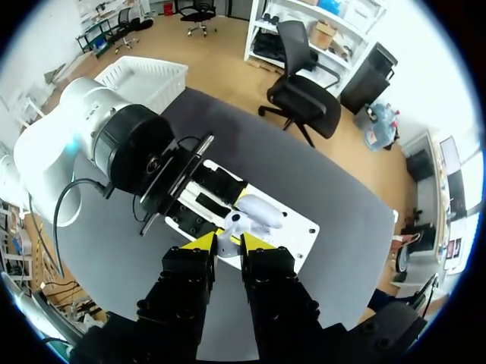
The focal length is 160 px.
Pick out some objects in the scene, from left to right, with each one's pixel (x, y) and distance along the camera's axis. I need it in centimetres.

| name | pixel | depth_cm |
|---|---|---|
| white plastic basket | [153, 83] | 41.3 |
| black office chair | [298, 99] | 88.9 |
| white mounting plate | [298, 233] | 30.8 |
| white shelf | [323, 82] | 135.1 |

